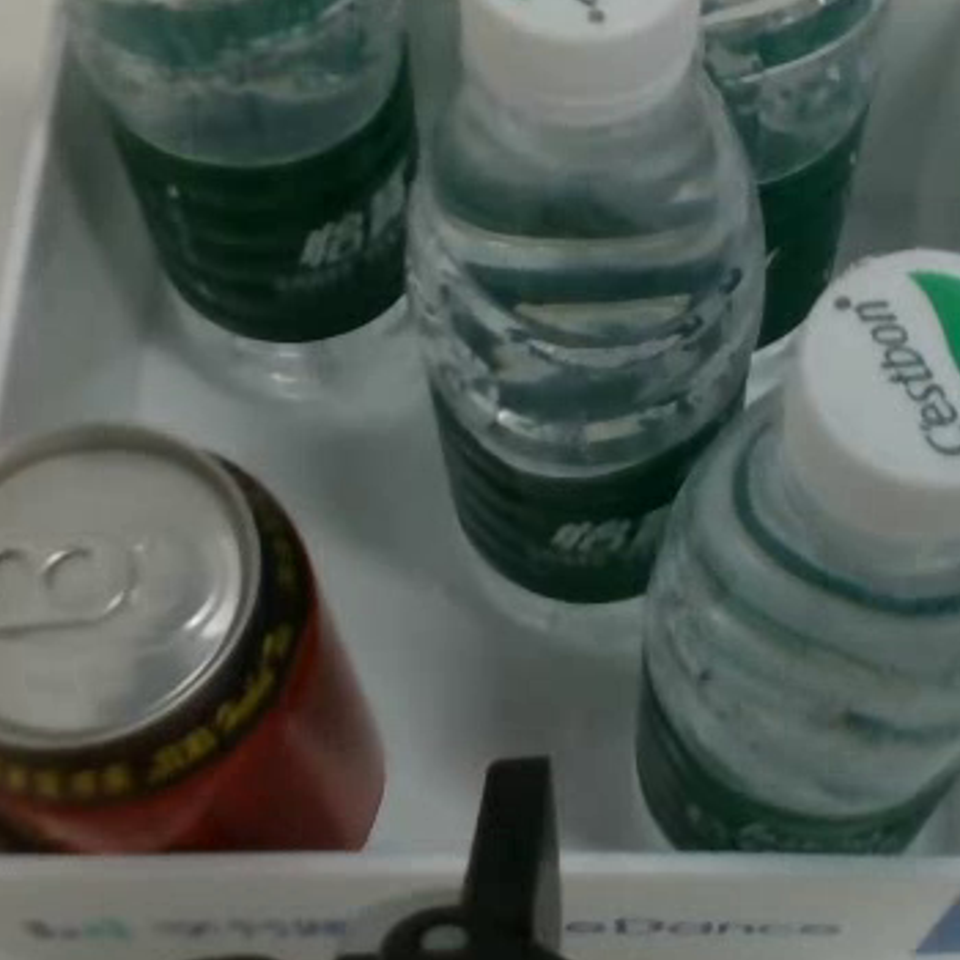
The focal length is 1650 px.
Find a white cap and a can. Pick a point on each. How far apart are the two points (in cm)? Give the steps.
White cap: pixel (922, 404), depth ≈ 18.5 cm
Can: pixel (124, 673), depth ≈ 24.6 cm
Gap across the image ≈ 11.3 cm
Depth gap = 24.6 - 18.5 = 6.1 cm
Straight-line distance = √(gap across the image² + depth gap²) = √(11.3² + 6.1²) = 12.8 cm
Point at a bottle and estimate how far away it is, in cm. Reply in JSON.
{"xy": [846, 604], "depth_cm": 21.5}
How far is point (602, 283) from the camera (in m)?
0.25
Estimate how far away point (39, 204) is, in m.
0.32
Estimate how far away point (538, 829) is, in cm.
16.0
